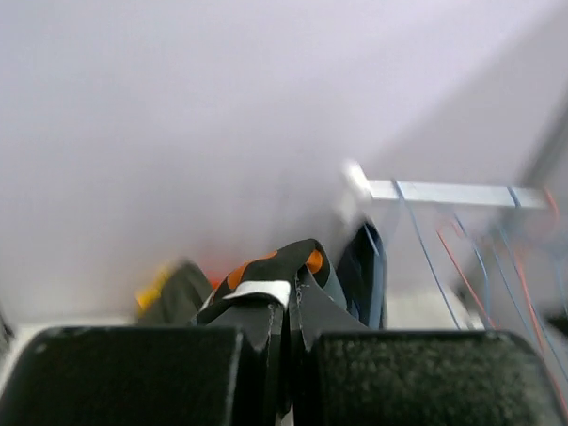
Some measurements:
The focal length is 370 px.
Q: distance camera the spot at 409,319
Answer in cm. Answer in JSON.
A: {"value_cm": 94.8}
Q: For the spot at 450,249 and the spot at 133,78, whose distance to the camera is larger? Answer in JSON.
A: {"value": "spot at 450,249"}
Q: Farther one, the spot at 262,127 or the spot at 517,370? Answer in JSON.
A: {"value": "spot at 262,127"}
Q: What's the camera depth reading for the spot at 405,360 (cm)? Answer in JSON.
A: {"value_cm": 3.2}
Q: Under 40 cm from the camera, the spot at 449,327? Answer in JSON.
A: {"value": false}
Q: How far do you reckon the spot at 262,127 is from the spot at 405,360 (cm)? Answer in JSON.
A: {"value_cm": 65.0}
